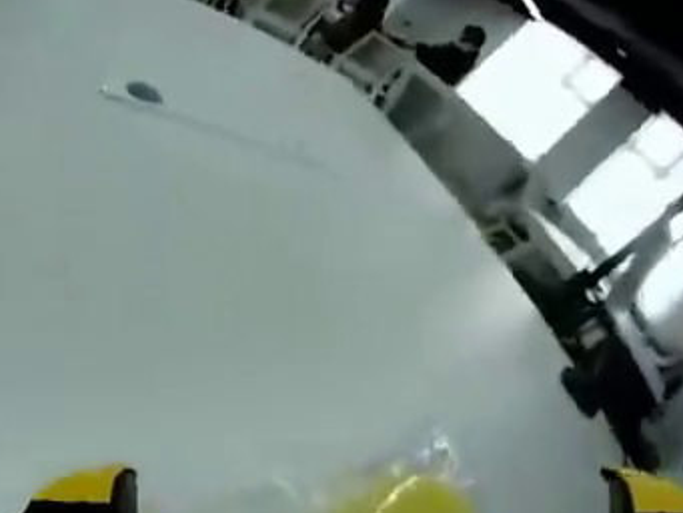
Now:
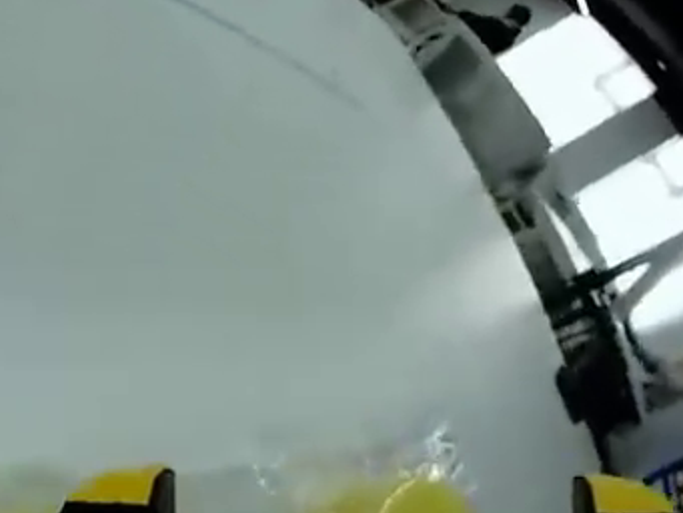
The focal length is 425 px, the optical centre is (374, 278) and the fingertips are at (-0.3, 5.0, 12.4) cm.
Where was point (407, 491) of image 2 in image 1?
[405, 489]
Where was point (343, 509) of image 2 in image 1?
[350, 510]
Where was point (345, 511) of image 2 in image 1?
[352, 511]
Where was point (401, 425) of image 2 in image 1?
[396, 434]
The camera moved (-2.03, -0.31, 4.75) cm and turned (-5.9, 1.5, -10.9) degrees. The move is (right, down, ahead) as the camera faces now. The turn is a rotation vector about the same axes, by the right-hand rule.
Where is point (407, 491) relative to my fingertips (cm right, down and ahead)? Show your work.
Match in image 1: (405, 489)
Lens distortion: significant, but it mostly cancels in the depth
Corrected for the turn = (405, 489) rotated by (5.9, -1.5, 10.9) degrees = (358, 438)
Parallax in y = 438 - 491 = -53 px
Pixels from centre = 438 - 278 = 160 px
Depth = (focal length * move down - pixels from centre * move ahead) / parallax = (425 * (-0.31) - 160 * 4.75) / (-53) = (-131.75 - 760) / (-53) = -891.75 / (-53) = 16.8 cm
Right of the camera: about 1.4 cm
Down from the camera: about 9.3 cm
Offset = (right, down, depth) - fingertips = (1.4, 9.3, 16.8) - (-0.3, 5.0, 12.4) = (1.7, 4.3, 4.4) cm
If I closed now, would that point be between the fingertips? no
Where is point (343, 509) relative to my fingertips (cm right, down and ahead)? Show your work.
Match in image 1: (350, 510)
Lens distortion: significant, but it mostly cancels in the depth
Corrected for the turn = (350, 510) rotated by (5.9, -1.5, 10.9) degrees = (303, 448)
Parallax in y = 448 - 509 = -61 px
Pixels from centre = 448 - 278 = 170 px
Depth = (focal length * move down - pixels from centre * move ahead) / parallax = (425 * (-0.31) - 170 * 4.75) / (-61) = (-131.75 - 807.5) / (-61) = -939.25 / (-61) = 15.4 cm
Right of the camera: about -1.3 cm
Down from the camera: about 9.4 cm
Offset = (right, down, depth) - fingertips = (-1.3, 9.4, 15.4) - (-0.3, 5.0, 12.4) = (-1.0, 4.4, 3.0) cm
If I closed now, would that point be between the fingertips? no
